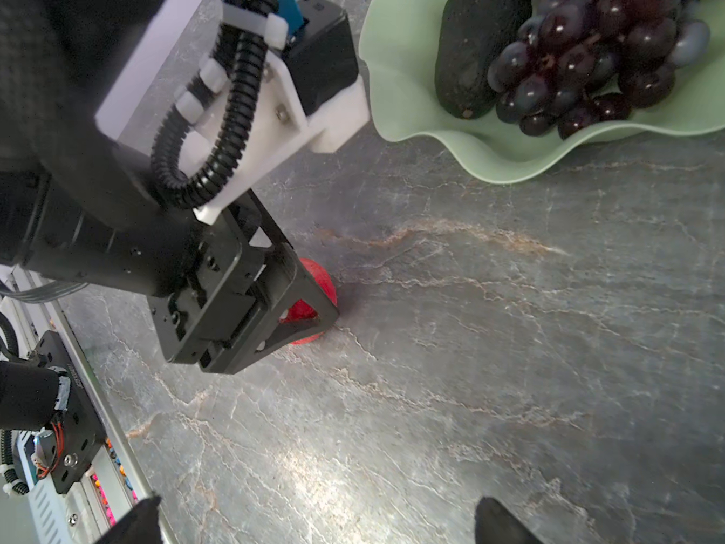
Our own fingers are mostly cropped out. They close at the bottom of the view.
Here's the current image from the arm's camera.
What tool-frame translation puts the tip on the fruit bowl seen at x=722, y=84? Right 7 inches, then up 4 inches, then forward 4 inches.
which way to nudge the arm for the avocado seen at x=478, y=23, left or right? Right.
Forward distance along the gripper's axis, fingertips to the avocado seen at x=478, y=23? ~8 inches.
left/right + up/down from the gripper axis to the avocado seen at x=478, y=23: Right 4 inches, then up 5 inches.
